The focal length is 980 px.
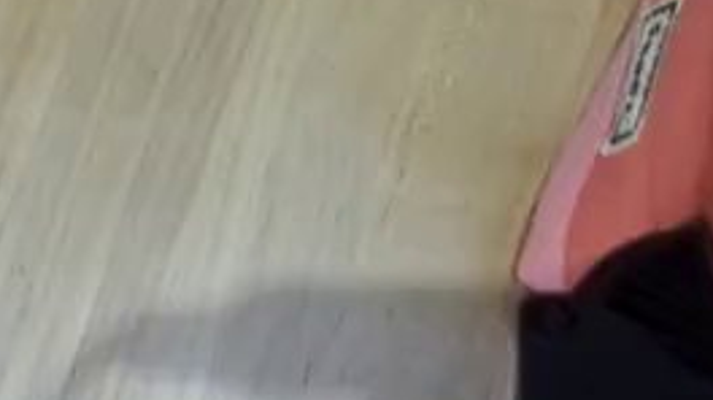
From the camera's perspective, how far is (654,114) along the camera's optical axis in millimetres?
201

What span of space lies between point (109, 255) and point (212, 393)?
46mm

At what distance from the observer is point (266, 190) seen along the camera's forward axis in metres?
0.27

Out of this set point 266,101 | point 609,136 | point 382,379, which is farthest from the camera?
point 266,101

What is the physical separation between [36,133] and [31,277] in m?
0.04

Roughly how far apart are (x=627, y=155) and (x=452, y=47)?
8.1 centimetres

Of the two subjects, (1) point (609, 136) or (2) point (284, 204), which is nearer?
(1) point (609, 136)

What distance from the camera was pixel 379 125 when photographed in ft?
0.89

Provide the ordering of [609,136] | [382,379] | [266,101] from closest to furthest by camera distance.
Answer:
[609,136] → [382,379] → [266,101]

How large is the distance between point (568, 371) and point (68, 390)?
0.16 metres

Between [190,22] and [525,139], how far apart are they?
0.323 ft

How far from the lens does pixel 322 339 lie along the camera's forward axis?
0.26 m

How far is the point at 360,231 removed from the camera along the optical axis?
26.4 centimetres

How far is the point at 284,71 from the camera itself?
0.908ft

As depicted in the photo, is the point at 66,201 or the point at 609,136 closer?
the point at 609,136

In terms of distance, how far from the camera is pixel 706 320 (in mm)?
153

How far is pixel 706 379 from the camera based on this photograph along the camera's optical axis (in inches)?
5.43

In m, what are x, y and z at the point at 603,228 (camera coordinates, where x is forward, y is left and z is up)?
(0.208, -0.054, -0.006)

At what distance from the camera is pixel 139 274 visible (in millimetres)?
269

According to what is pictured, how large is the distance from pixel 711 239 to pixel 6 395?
0.18 meters

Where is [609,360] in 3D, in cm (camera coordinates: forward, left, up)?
(14.3, -3.8, -2.4)

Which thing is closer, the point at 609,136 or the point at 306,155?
the point at 609,136

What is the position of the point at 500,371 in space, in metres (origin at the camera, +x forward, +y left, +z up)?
(0.252, -0.038, -0.044)
